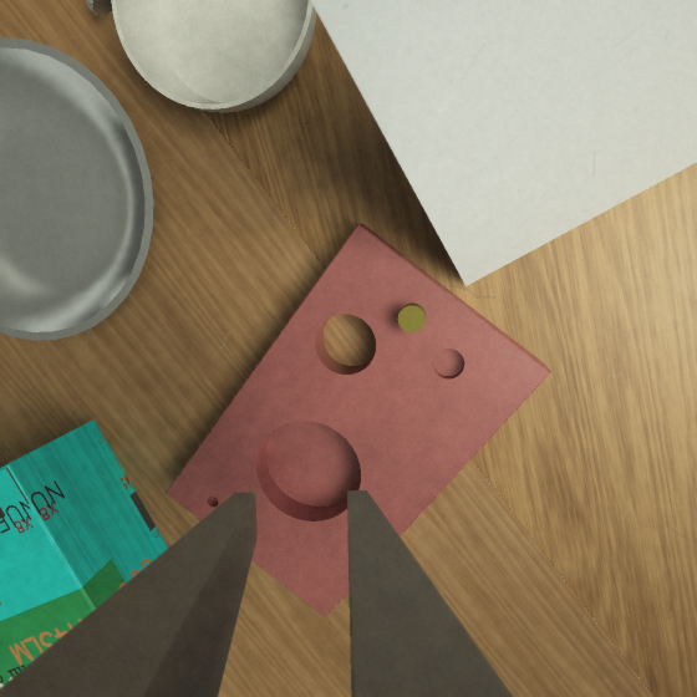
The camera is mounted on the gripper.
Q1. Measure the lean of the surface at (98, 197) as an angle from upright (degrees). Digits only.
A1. 90

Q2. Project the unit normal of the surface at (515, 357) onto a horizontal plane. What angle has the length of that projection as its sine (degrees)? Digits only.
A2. 1

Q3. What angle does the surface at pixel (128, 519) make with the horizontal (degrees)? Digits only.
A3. 90

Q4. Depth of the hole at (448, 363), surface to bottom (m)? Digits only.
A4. 0.004

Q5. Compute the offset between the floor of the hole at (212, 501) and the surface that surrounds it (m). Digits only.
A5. 0.004

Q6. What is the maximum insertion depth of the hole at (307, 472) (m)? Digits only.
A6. 0.011

